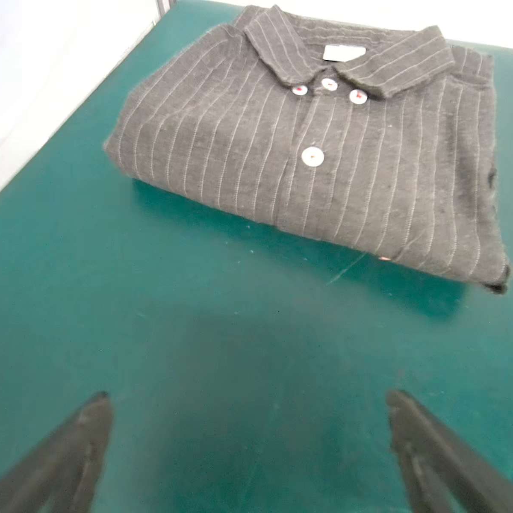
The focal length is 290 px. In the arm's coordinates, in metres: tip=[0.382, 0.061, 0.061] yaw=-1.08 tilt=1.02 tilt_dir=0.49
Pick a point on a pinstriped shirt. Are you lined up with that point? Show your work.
Pinstriped shirt: pixel (230, 122)
Spot straight below the gripper: (250, 424)
Offset right in the picture ≈ -0.010 m
Offset up in the picture ≈ 0.143 m
Picture right, in the arm's axes = (cos(yaw), sin(yaw)) = (cos(-1.08), sin(-1.08)) = (0.471, -0.882)
Picture up, in the arm's axes = (-sin(yaw), cos(yaw)) = (0.882, 0.471)
Move = offset right * picture right + offset up * picture up = -0.010 * (0.471, -0.882) + 0.143 * (0.882, 0.471) = (0.121, 0.076) m
Target = tip + move = (0.382, 0.061) + (0.121, 0.076) = (0.503, 0.137) m
Length of the move = sqrt(0.121^2 + 0.076^2) = 0.143 m
Lined up (within 0.02 m)? 0.143 >= 0.02, so no
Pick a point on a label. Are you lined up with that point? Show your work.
Label: pixel (336, 52)
Spot straight below the gripper: (250, 424)
Offset right in the picture ≈ 0.071 m
Offset up in the picture ≈ 0.242 m
Picture right, in the arm's axes = (cos(yaw), sin(yaw)) = (cos(-1.08), sin(-1.08)) = (0.471, -0.882)
Picture up, in the arm's axes = (-sin(yaw), cos(yaw)) = (0.882, 0.471)
Move = offset right * picture right + offset up * picture up = 0.071 * (0.471, -0.882) + 0.242 * (0.882, 0.471) = (0.247, 0.051) m
Target = tip + move = (0.382, 0.061) + (0.247, 0.051) = (0.629, 0.112) m
Length of the move = sqrt(0.247^2 + 0.051^2) = 0.252 m
Lined up (within 0.02 m)? 0.252 >= 0.02, so no
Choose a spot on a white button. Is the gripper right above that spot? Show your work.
White button: pixel (313, 155)
Spot straight below the gripper: (250, 424)
Offset right in the picture ≈ 0.035 m
Offset up in the picture ≈ 0.117 m
Picture right, in the arm's axes = (cos(yaw), sin(yaw)) = (cos(-1.08), sin(-1.08)) = (0.471, -0.882)
Picture up, in the arm's axes = (-sin(yaw), cos(yaw)) = (0.882, 0.471)
Move = offset right * picture right + offset up * picture up = 0.035 * (0.471, -0.882) + 0.117 * (0.882, 0.471) = (0.120, 0.024) m
Target = tip + move = (0.382, 0.061) + (0.120, 0.024) = (0.502, 0.085) m
Length of the move = sqrt(0.120^2 + 0.024^2) = 0.122 m
Lined up (within 0.02 m)? 0.122 >= 0.02, so no
